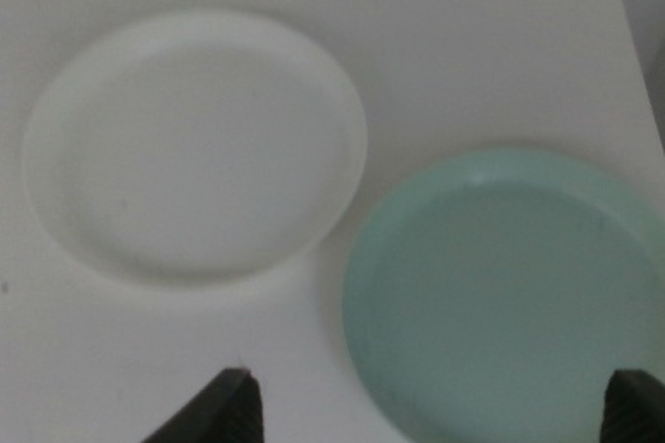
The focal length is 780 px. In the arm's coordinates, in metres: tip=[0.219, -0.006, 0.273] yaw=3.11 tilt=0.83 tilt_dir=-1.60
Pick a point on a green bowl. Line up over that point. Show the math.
Green bowl: pixel (521, 304)
Spot straight below the gripper: below the image
Error right in the image ~ 0.060 m
Error up in the image ~ 0.123 m
Image right, in the arm's axes = (cos(yaw), sin(yaw)) = (cos(3.11), sin(3.11)) = (-1.000, 0.032)
Image up, in the arm's axes = (-sin(yaw), cos(yaw)) = (-0.032, -1.000)
Move = error right * image right + error up * image up = 0.060 * (-1.000, 0.032) + 0.123 * (-0.032, -1.000) = (-0.064, -0.121) m
Goal = tip + move = (0.219, -0.006) + (-0.064, -0.121) = (0.155, -0.127) m
Distance to move = sqrt((-0.064)**2 + (-0.121)**2) = 0.137 m
Lined up before moving (within 0.02 m)? 0.137 >= 0.02, so no
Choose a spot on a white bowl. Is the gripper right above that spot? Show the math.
White bowl: pixel (196, 141)
Spot straight below the gripper: below the image
Error right in the image ~ -0.124 m
Error up in the image ~ 0.219 m
Image right, in the arm's axes = (cos(yaw), sin(yaw)) = (cos(3.11), sin(3.11)) = (-1.000, 0.032)
Image up, in the arm's axes = (-sin(yaw), cos(yaw)) = (-0.032, -1.000)
Move = error right * image right + error up * image up = -0.124 * (-1.000, 0.032) + 0.219 * (-0.032, -1.000) = (0.117, -0.223) m
Goal = tip + move = (0.219, -0.006) + (0.117, -0.223) = (0.336, -0.229) m
Distance to move = sqrt(0.117**2 + (-0.223)**2) = 0.252 m
Lined up (within 0.02 m)? 0.252 >= 0.02, so no
